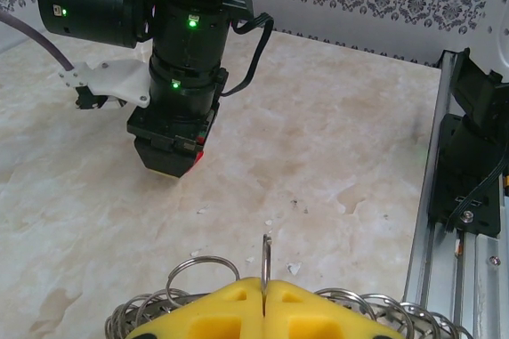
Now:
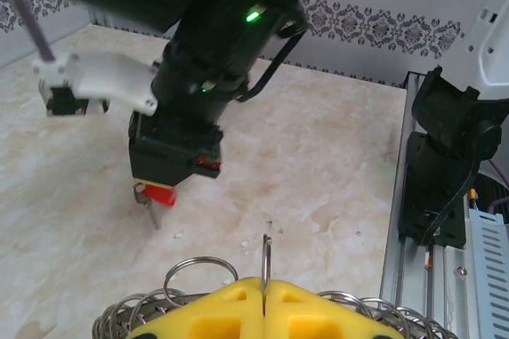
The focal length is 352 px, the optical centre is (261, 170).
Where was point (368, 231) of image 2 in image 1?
[396, 215]
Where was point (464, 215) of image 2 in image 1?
[499, 203]
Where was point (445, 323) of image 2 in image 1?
[475, 313]
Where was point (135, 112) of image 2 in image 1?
moved
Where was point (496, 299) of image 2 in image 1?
out of view
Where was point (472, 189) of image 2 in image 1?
[508, 176]
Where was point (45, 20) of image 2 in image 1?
out of view
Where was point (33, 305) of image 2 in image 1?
[60, 273]
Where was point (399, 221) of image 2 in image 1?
[429, 206]
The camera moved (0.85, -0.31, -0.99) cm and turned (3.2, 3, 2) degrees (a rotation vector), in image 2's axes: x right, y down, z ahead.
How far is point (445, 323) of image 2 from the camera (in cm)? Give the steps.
Match in image 1: (475, 313)
Lens distortion: small
With the camera's turn undone = (475, 313) rotated by (-3.2, -3, -2) degrees = (460, 324)
Shift in x = 460 - 445 = 15 px
Pixels from centre = 460 - 261 = 199 px
Depth = (focal length * move right - pixels from centre * move ahead) / shift = (352 * 0.85 - 199 * (-0.99)) / 15 = (299.2 - (-197.01)) / 15 = 496.21 / 15 = 33.1 cm
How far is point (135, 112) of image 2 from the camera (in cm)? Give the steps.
Match in image 1: it moved, so can't triangulate
Depth ~ 25.8 cm
